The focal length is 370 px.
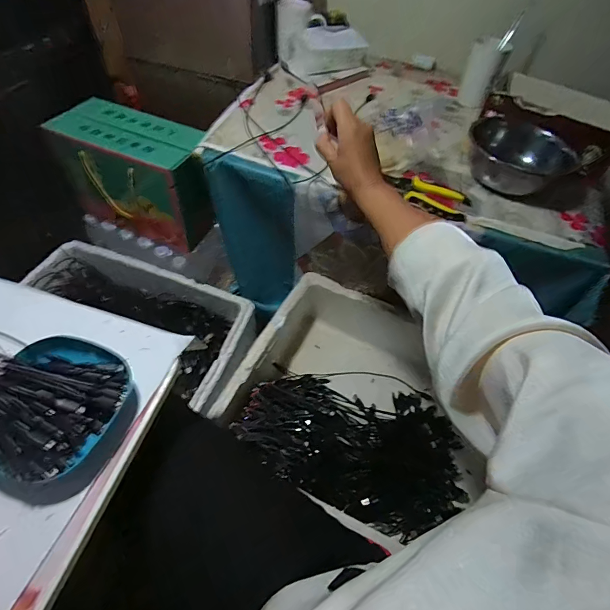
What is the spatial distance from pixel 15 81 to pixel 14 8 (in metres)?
0.123

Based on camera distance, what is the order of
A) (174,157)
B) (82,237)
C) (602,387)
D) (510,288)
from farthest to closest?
(82,237) → (174,157) → (510,288) → (602,387)

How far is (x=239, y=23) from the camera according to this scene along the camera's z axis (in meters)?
0.753

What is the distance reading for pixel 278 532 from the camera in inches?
19.68

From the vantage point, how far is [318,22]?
821 mm

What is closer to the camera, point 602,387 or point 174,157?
point 602,387

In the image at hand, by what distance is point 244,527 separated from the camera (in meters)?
0.498

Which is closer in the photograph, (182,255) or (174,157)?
(174,157)

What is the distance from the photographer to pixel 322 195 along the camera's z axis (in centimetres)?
63.5

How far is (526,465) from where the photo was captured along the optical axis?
241 mm

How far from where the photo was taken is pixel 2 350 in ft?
1.269

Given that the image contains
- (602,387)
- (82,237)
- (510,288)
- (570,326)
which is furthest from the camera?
(82,237)

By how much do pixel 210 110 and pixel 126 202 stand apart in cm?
29.8

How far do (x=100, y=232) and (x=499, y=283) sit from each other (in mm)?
972

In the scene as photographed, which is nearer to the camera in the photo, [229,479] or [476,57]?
[229,479]

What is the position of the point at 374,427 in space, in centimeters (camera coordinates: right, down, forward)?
(14.2, 24.9, 75.3)

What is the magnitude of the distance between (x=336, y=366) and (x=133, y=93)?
0.849 metres

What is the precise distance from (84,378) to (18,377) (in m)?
0.059

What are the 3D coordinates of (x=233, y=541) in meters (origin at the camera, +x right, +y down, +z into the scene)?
(-0.094, 0.312, 0.489)

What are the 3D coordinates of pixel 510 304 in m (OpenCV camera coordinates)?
(0.185, 0.000, 0.334)

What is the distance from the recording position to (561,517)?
7.98 inches

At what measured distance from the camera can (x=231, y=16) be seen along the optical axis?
2.467 feet

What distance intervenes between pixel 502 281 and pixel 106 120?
87.2cm
